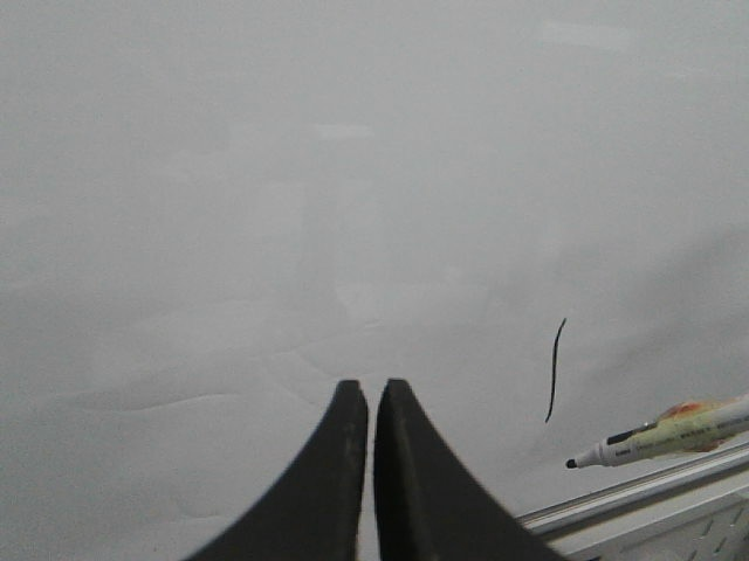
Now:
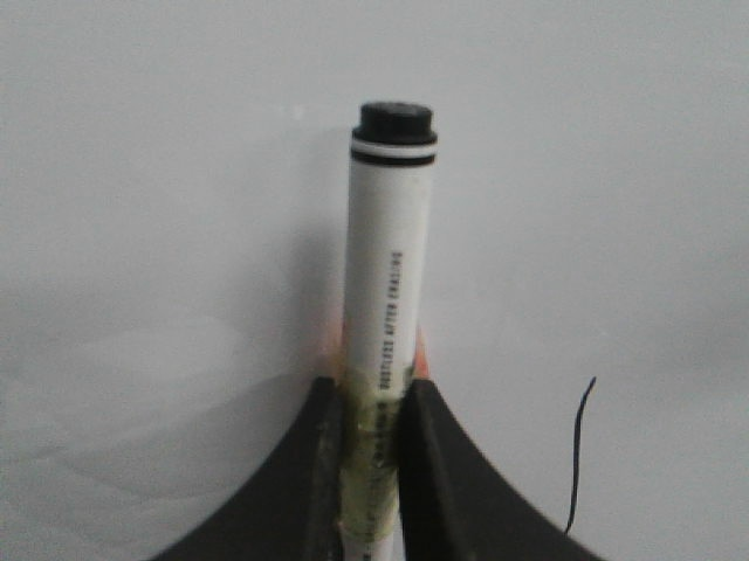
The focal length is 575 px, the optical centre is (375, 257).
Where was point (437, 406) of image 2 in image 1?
on the gripper
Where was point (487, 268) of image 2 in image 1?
[508, 259]
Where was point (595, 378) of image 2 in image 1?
[565, 318]
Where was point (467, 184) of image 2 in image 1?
[500, 217]
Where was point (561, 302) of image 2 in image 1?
[546, 278]
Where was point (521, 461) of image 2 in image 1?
[522, 371]
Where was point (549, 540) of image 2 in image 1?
on the gripper
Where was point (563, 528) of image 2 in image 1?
[546, 418]
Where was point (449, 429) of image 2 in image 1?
on the gripper
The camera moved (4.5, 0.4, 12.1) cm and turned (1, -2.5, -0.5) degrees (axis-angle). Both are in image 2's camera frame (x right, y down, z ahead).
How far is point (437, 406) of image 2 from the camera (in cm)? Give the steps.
In image 1: it moves with the camera, so can't triangulate
Depth by eye ≈ 10.0 cm
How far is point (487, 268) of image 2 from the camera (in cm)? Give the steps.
In image 1: (508, 259)
Lens distortion: small
With the camera's turn undone = (508, 259) rotated by (-1, 2.5, 0.5) degrees = (535, 270)
Shift in x = 535 − 487 = 48 px
Pixels from centre = 535 − 375 = 160 px
Depth = (focal length × move right − pixels from centre × move ahead) / shift = (575 × 4.5 − 160 × 12.1) / 48 = (2587.5 − 1936) / 48 = 651.5 / 48 = 13.6 cm
